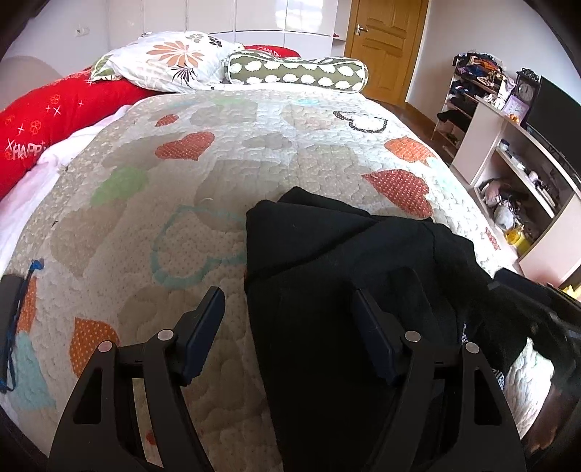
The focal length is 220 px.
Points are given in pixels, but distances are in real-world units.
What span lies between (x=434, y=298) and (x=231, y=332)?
137 millimetres

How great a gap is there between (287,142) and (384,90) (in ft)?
9.778

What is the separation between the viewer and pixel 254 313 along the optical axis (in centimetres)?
11.6

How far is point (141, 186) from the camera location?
0.734 ft

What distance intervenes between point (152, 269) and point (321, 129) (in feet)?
1.026

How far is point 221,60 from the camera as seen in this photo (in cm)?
56.5

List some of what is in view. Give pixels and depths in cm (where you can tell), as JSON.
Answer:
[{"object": "red cushion", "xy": [55, 113]}, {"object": "green dotted bolster", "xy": [298, 73], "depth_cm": 49.8}, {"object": "heart-patterned quilt", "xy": [174, 182], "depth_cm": 23.0}, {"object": "wooden door", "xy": [385, 40]}, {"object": "black pants", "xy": [327, 276], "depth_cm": 12.4}]

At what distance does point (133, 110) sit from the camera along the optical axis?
0.401 meters

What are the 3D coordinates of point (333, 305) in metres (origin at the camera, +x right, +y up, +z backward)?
(0.025, -0.037, -0.115)

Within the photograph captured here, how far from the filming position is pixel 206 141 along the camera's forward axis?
0.966 feet

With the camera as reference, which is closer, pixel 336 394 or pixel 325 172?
pixel 336 394

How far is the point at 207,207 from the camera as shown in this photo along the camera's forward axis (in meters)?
0.206

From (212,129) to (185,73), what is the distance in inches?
13.12

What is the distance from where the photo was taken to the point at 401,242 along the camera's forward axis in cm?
14.0

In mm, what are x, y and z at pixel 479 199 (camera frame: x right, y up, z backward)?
(1256, 248, -1054)

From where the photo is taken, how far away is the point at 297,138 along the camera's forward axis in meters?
0.306

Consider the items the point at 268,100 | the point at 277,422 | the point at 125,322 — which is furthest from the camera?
the point at 268,100

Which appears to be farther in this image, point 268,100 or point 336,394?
point 268,100
